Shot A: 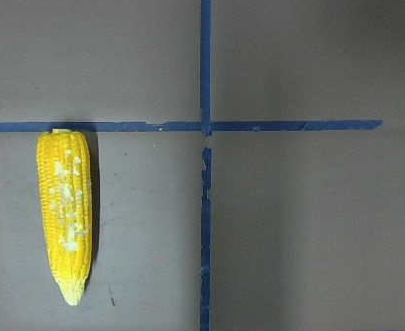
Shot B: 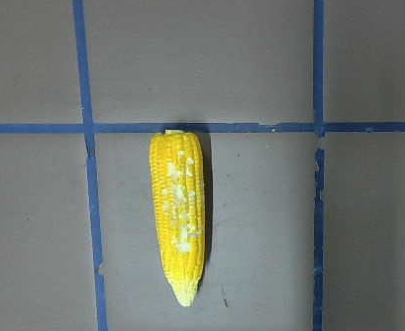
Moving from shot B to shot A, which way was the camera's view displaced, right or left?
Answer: right
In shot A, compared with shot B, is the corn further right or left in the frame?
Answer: left
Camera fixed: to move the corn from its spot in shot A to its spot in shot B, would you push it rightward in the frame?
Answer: yes
